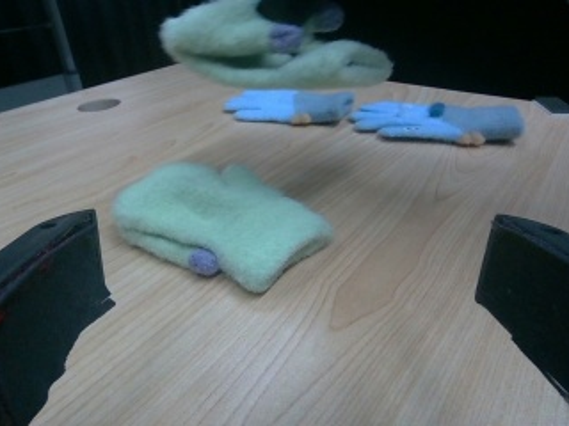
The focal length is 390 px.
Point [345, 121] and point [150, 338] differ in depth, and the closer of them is point [150, 338].
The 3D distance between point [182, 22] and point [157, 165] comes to 13.2 centimetres.
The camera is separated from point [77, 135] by 36.1 centimetres.
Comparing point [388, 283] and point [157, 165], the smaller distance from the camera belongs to point [388, 283].
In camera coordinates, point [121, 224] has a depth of 20.5 centimetres.
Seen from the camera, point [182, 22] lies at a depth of 19.4 centimetres.
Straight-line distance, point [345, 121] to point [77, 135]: 26.0 centimetres.
